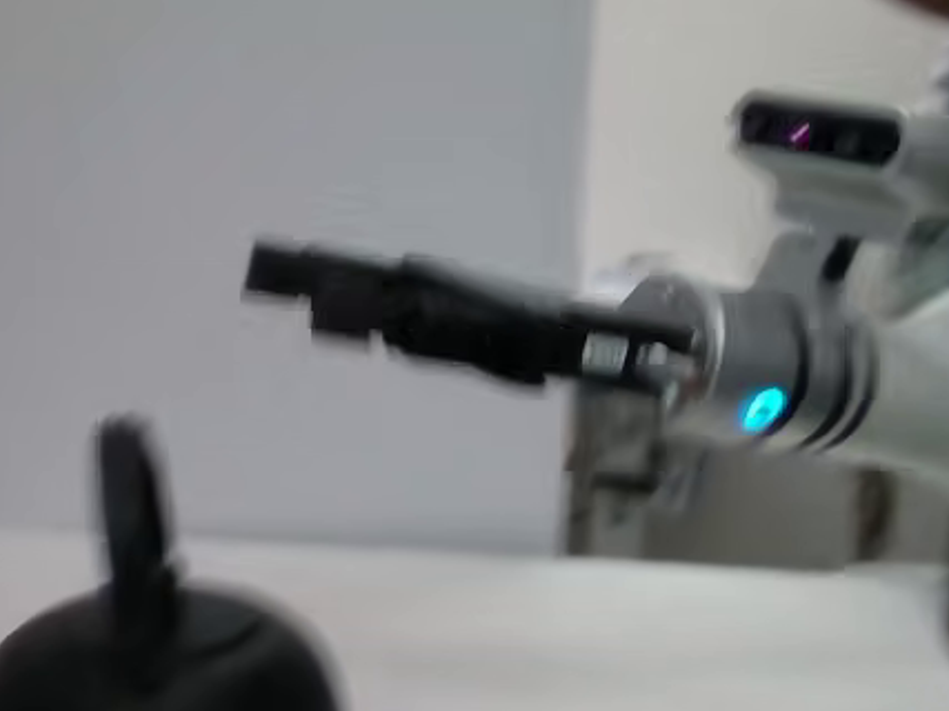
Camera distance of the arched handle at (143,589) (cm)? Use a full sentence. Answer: Relative to the camera, the arched handle at (143,589) sits at a depth of 42.8 cm.
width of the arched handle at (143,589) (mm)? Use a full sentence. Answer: To fit around the arched handle at (143,589), the fingers should spread 21 mm.
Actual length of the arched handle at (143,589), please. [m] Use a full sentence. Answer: End to end, the arched handle at (143,589) spans about 0.072 m.
